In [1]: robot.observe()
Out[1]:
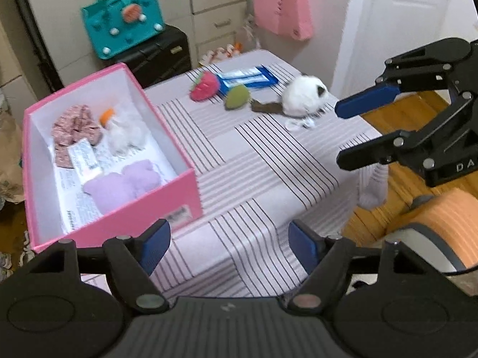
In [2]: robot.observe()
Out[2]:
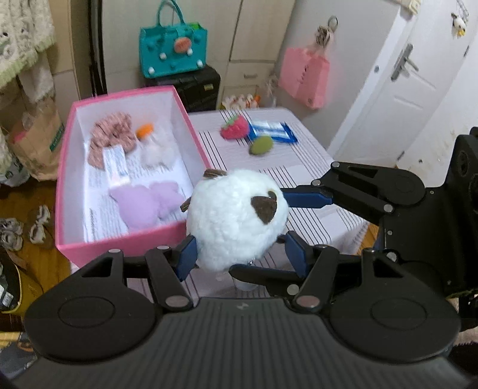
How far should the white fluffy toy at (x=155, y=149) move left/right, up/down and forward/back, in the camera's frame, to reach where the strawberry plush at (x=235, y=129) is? right 13.8 centimetres; up 6.0 centimetres; forward 10.5 centimetres
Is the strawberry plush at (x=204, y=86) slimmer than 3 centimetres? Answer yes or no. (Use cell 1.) no
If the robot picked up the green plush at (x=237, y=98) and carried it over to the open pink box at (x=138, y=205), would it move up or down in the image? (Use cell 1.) down
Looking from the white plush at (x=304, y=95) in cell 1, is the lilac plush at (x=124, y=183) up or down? down
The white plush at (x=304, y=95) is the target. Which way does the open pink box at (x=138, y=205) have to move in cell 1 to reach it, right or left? right
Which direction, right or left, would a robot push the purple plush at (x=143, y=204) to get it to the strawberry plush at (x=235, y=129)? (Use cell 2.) right
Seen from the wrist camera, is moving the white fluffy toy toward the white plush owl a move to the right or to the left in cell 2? right
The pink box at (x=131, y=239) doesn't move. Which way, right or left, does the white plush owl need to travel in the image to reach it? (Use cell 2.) left
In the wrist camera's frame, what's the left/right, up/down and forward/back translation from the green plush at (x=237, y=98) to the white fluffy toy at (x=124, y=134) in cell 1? left 18.8 centimetres; down 7.3 centimetres; back 6.8 centimetres
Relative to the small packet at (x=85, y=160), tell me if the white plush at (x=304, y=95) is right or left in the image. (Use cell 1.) right
